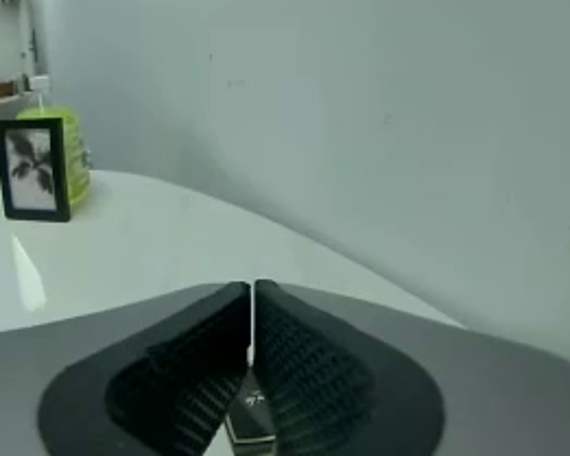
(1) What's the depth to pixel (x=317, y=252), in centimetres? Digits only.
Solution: 42.8
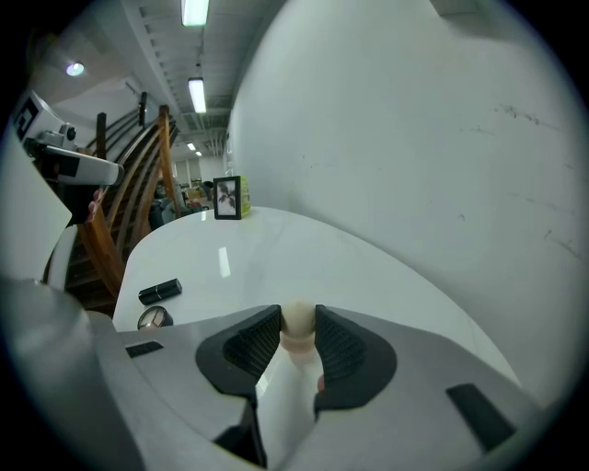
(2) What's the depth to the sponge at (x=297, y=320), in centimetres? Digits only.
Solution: 10.1
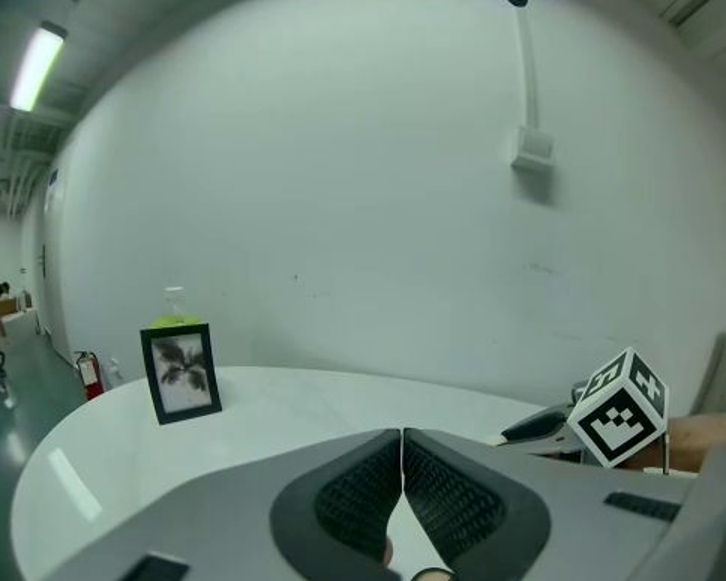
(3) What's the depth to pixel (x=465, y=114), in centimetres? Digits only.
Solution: 45.4
